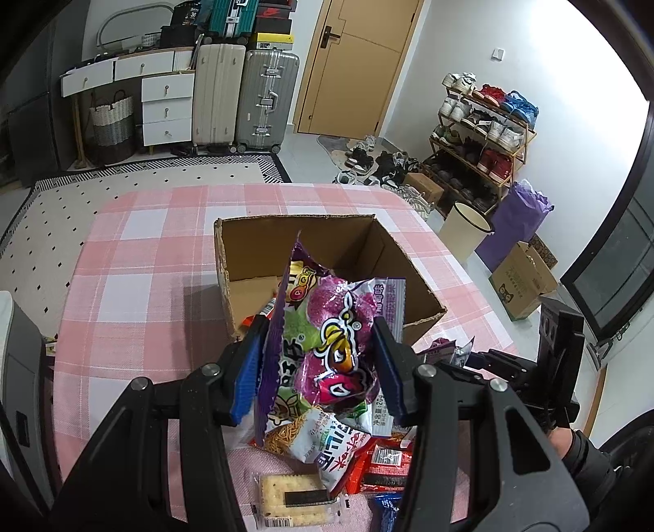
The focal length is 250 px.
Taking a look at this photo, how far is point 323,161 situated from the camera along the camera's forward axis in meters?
1.88

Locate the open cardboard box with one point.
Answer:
(290, 240)

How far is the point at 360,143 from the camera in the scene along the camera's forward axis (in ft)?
6.69

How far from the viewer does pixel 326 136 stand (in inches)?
91.80

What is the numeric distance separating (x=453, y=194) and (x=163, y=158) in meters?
2.04

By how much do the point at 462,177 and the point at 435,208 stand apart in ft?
1.05

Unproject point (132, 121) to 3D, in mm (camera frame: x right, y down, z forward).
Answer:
(-1320, -975, 1208)

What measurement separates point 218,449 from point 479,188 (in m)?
1.96

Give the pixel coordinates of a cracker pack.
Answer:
(294, 497)

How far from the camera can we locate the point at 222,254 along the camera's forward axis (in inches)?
8.91

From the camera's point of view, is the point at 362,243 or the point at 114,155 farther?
the point at 114,155

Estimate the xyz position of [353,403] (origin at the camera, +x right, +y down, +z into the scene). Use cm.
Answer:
(1.5, 6.5, 10.4)

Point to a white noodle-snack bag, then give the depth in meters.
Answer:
(327,446), 0.175 meters

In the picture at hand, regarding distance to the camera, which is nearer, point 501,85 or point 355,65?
point 501,85

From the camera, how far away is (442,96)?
1782mm

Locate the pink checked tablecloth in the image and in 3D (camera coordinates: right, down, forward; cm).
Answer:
(134, 261), at (-28.6, 0.1, 31.4)

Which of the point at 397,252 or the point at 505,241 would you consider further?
the point at 505,241

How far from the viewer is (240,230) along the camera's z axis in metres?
0.28

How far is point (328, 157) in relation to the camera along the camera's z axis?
1952 millimetres

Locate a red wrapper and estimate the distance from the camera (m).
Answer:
[384, 466], 0.189 m

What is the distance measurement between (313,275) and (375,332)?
40mm

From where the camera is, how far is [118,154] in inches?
48.61

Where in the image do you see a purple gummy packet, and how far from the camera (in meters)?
[331, 340], 0.106 meters
